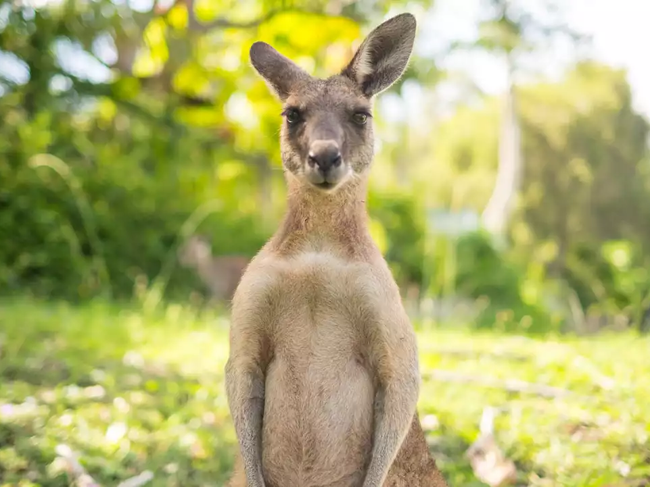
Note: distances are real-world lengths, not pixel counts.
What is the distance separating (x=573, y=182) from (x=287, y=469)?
2131 cm

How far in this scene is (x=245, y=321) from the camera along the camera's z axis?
2118mm

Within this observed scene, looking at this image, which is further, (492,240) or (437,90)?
(437,90)

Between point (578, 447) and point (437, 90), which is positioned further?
point (437, 90)

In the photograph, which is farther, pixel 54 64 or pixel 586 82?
pixel 586 82

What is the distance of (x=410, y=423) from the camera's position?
2221mm

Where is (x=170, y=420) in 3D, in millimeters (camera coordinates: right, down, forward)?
(-921, 1055, 4034)

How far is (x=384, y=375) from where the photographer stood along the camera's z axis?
209 cm

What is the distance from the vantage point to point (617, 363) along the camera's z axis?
4.94m

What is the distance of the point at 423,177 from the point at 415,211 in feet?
28.7

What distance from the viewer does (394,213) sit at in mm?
12746

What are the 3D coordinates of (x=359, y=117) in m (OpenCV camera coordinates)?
(0.12, -0.42, 2.24)

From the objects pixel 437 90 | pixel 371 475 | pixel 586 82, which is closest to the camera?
pixel 371 475

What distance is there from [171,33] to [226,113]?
13.7 ft

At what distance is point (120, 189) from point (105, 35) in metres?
2.58

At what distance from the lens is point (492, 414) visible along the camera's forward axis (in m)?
3.93

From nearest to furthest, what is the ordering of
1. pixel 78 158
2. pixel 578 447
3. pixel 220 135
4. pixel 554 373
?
pixel 578 447 → pixel 554 373 → pixel 78 158 → pixel 220 135

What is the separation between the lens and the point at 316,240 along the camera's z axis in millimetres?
2150

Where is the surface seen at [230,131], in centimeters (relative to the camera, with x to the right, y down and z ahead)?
(-178, -211, 1271)

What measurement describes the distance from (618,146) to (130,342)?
19683mm

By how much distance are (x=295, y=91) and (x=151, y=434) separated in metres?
2.37

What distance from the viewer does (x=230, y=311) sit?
7.22 ft

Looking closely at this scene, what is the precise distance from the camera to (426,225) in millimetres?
12144
